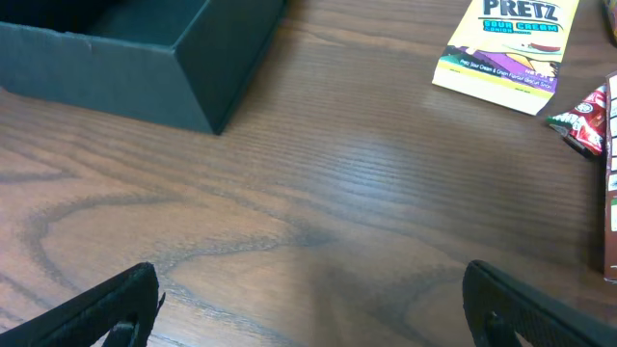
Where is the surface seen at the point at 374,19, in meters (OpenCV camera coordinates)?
(0.067, -0.147, 0.301)

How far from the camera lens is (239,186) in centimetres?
21.5

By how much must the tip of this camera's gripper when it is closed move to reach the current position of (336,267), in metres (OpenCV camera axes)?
(0.019, 0.021, 0.088)

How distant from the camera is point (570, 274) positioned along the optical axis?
0.570 ft

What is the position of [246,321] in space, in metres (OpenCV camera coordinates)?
(-0.033, 0.082, 0.171)

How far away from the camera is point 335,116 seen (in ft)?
0.795

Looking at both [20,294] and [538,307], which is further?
[20,294]

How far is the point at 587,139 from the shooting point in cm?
20.3

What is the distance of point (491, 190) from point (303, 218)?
124mm

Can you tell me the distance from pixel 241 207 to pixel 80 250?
0.344 feet

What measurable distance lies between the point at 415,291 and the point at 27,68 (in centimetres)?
30.6

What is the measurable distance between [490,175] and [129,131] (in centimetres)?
26.8

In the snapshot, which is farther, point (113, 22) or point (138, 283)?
point (113, 22)

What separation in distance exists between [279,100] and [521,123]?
0.183m

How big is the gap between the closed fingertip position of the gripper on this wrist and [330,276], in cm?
9.1

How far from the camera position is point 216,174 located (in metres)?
0.221

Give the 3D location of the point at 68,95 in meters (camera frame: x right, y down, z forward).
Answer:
(-0.190, -0.061, 0.248)

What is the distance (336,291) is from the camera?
17.6cm

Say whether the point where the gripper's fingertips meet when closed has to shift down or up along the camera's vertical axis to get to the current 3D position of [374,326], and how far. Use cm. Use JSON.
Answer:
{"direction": "down", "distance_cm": 4.7}

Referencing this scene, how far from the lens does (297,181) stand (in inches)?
8.43

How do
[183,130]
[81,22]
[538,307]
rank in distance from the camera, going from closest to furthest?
1. [538,307]
2. [183,130]
3. [81,22]

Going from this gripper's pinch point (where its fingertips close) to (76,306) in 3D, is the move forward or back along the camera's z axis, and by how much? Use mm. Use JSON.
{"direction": "back", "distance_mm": 29}

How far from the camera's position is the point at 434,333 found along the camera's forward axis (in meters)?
0.163

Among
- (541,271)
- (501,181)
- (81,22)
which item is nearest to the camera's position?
(541,271)

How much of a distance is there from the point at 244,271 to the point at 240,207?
42 millimetres

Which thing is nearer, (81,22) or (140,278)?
(140,278)

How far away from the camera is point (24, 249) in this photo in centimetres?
20.0
